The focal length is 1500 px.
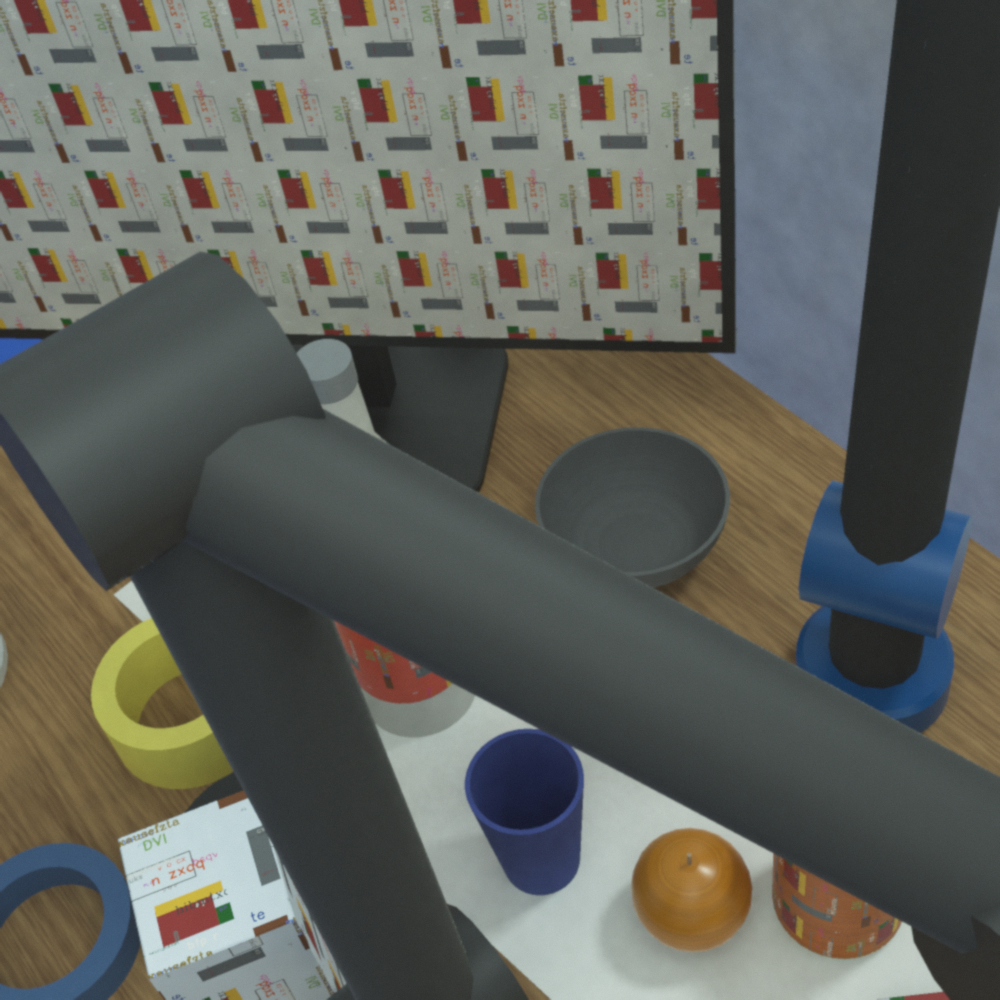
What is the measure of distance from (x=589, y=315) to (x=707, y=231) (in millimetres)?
110

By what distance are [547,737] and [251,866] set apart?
20.3 centimetres

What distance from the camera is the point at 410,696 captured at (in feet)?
3.035

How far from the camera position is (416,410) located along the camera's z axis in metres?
1.137

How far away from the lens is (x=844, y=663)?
0.900 m

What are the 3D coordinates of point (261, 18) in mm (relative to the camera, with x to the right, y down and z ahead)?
(-140, -283, 882)

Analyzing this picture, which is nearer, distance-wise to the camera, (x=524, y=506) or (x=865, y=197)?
(x=524, y=506)

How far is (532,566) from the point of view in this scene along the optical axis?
40.5cm

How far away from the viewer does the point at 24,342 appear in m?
2.243

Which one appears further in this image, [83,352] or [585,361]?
[585,361]

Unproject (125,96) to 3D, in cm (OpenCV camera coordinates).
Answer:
(-23.5, -25.3, 94.2)

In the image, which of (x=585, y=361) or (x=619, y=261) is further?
(x=585, y=361)

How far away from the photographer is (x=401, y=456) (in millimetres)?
413

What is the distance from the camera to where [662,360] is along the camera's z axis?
1.154 metres

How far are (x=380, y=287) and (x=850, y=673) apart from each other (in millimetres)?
408

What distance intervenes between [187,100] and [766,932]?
23.98 inches

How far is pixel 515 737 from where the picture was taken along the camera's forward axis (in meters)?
0.846

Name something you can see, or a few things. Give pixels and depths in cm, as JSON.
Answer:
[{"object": "box", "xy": [223, 910], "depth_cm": 69.0}, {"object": "bowl", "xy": [637, 501], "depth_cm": 105.7}]
